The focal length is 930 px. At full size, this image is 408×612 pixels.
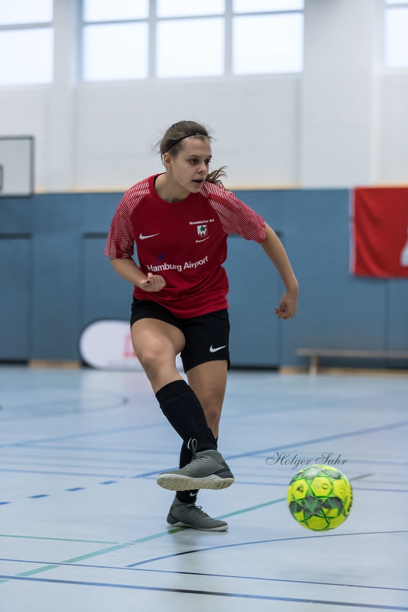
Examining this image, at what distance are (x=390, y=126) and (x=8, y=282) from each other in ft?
25.3

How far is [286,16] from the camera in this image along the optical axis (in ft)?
54.2

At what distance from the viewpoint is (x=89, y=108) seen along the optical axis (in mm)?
17484

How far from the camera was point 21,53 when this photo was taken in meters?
17.9

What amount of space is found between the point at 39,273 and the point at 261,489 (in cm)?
1341

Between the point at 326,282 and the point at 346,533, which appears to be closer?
the point at 346,533

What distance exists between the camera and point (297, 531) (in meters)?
3.75

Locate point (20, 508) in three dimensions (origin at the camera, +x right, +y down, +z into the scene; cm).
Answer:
(-84, 92, 424)

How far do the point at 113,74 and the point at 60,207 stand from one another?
269 cm

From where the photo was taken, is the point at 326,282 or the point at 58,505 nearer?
the point at 58,505

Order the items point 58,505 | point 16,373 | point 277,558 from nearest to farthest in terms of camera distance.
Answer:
point 277,558 → point 58,505 → point 16,373

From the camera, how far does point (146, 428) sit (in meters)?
7.70

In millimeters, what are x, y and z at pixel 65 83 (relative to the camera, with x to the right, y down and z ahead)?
(-2593, -4160, 17391)

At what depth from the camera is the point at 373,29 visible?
16.0 metres

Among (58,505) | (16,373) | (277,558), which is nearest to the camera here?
(277,558)

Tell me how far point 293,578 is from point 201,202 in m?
1.58

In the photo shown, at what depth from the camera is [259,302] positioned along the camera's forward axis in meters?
16.7

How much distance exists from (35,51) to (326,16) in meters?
5.63

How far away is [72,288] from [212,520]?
14.0m

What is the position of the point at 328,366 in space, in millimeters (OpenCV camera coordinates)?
(2239, 1075, 16625)

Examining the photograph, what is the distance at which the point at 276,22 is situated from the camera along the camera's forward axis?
16578 millimetres

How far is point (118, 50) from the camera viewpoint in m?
17.4

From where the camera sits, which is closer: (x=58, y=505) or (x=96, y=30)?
(x=58, y=505)
